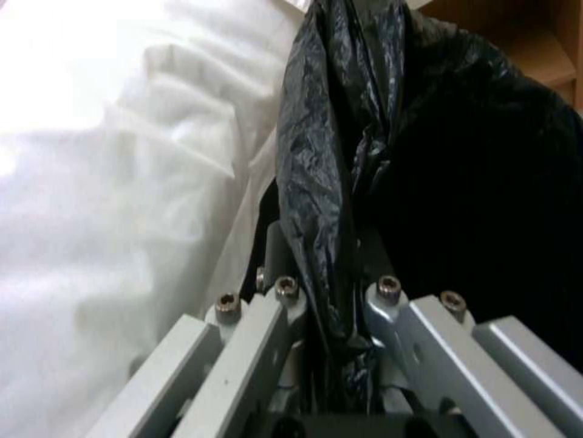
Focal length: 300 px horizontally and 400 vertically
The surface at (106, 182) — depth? It's roughly 19.1 centimeters from the lens.
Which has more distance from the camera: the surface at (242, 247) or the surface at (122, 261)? My answer is the surface at (242, 247).
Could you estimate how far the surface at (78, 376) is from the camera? It's roughly 15.1 centimeters from the lens.
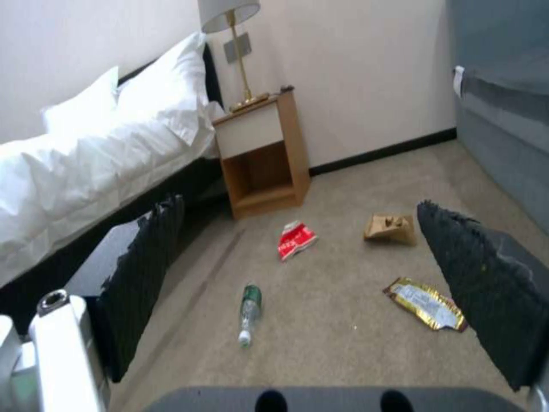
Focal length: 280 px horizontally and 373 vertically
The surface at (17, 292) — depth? It's roughly 74.1 centimeters from the lens.
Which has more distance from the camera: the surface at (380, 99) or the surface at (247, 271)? My answer is the surface at (380, 99).
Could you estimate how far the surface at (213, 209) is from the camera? It's roughly 194.9 centimeters from the lens.
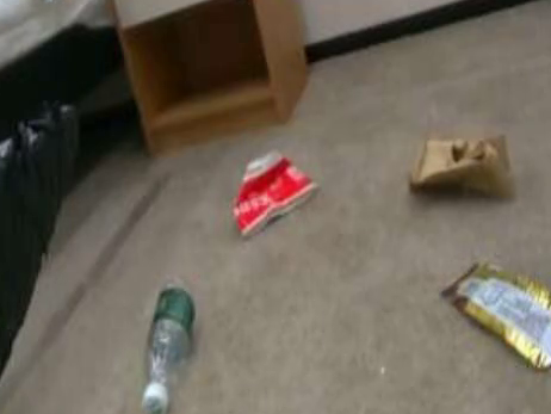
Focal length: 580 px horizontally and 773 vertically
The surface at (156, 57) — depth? It's roughly 162.8 centimeters from the lens.
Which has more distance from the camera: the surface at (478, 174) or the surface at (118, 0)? My answer is the surface at (118, 0).
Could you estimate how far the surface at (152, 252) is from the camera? It's roughly 115.1 centimeters from the lens.
